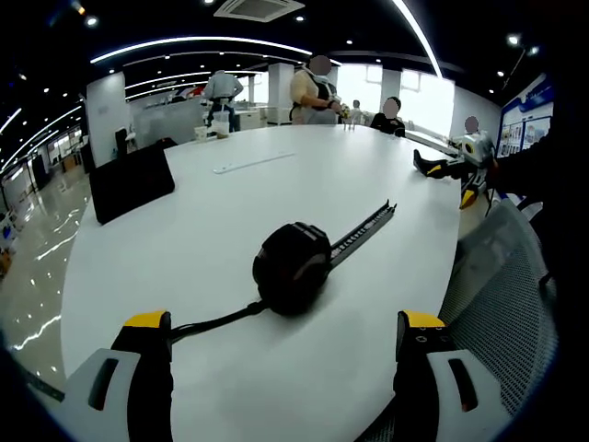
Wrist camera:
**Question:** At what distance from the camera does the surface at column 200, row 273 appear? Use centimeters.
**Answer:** 23.5 centimeters

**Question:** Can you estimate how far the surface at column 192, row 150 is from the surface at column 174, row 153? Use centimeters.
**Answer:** 9.5 centimeters

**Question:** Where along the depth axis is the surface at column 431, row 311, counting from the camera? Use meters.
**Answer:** 0.191 meters

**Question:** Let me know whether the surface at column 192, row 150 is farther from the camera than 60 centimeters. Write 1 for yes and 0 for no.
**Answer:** 1

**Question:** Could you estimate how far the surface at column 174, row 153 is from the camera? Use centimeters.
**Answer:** 73.6 centimeters

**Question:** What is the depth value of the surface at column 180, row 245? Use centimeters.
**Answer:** 27.6 centimeters

